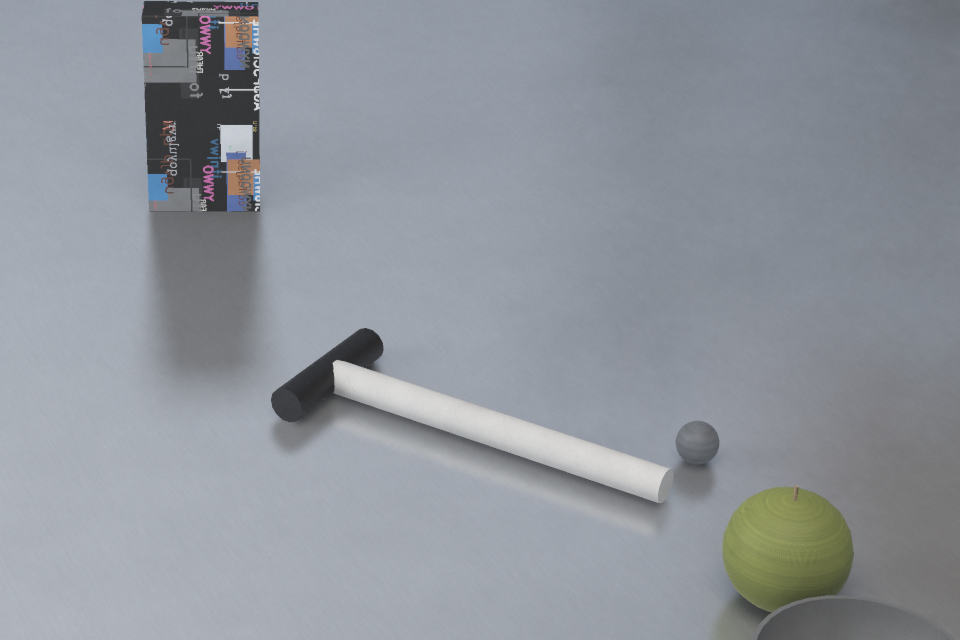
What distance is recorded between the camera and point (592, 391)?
4.814 ft

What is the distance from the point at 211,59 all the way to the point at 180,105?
1.95 inches

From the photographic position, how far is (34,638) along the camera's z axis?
117.6 cm

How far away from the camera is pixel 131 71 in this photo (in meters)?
2.000

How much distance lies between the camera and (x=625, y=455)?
52.81 inches

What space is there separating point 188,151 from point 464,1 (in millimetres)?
640

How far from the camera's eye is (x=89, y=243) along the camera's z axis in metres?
1.649

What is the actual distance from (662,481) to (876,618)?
0.198 metres

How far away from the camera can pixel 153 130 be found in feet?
5.486

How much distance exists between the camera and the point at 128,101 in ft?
6.329

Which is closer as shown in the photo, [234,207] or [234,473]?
[234,473]

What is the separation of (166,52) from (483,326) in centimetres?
36.2

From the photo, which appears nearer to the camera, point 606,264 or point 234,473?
point 234,473

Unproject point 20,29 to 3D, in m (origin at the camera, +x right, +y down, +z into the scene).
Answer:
(-0.491, -0.311, 2.094)

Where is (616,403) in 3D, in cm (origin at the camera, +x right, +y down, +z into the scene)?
(10.1, 6.2, 145.3)

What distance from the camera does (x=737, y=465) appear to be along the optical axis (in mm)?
1384

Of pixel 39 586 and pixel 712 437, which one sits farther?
pixel 712 437
